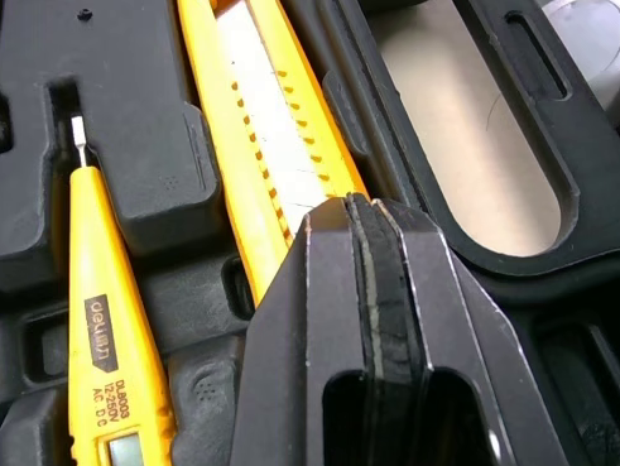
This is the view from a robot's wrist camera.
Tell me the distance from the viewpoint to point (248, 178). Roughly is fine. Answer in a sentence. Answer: The distance between the lens and point (248, 178) is 10cm.
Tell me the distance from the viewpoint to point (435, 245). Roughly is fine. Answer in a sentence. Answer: The distance between the lens and point (435, 245) is 7cm.
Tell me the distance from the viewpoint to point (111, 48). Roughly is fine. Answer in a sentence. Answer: The distance between the lens and point (111, 48) is 12cm.
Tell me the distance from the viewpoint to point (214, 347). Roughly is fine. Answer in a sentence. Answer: The distance between the lens and point (214, 347) is 9cm.
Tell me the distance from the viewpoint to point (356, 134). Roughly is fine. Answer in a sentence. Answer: The distance between the lens and point (356, 134) is 11cm.
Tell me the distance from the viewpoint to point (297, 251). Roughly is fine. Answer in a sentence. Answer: The distance between the lens and point (297, 251) is 7cm.
